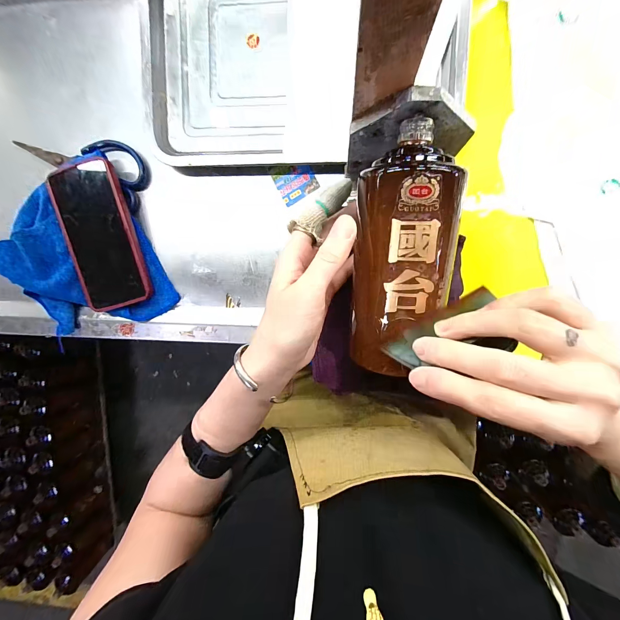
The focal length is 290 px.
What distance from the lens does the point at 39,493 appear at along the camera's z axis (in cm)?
91.7

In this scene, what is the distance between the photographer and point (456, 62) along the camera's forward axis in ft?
0.952

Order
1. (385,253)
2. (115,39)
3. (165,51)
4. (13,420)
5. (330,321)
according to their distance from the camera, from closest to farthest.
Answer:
(385,253), (330,321), (165,51), (115,39), (13,420)

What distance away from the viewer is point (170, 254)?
0.356 metres

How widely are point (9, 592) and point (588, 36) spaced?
193.9cm

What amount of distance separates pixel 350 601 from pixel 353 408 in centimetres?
22.2

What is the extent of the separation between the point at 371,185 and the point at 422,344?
0.406ft

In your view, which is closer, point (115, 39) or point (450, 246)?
point (450, 246)

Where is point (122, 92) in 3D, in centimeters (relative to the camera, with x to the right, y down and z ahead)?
(-23.9, -27.8, 36.6)

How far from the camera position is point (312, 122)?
32.2 cm

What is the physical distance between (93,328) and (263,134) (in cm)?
31.7

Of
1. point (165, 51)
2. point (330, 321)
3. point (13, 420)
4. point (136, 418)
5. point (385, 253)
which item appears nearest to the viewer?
point (385, 253)

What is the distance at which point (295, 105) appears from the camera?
32.4 cm

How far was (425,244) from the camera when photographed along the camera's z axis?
0.654 feet

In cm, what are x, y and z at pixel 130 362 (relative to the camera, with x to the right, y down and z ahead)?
(-69.1, 20.4, 110.2)

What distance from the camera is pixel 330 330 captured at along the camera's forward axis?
294 mm

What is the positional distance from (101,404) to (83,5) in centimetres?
110.5

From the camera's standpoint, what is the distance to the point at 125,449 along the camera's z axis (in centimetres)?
108.5

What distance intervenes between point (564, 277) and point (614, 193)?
0.311 feet

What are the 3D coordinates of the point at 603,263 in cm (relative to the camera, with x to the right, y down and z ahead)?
(30.4, -4.8, 29.7)

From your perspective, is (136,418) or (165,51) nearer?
(165,51)

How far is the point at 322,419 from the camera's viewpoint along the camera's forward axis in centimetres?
37.1

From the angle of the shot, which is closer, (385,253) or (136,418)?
(385,253)
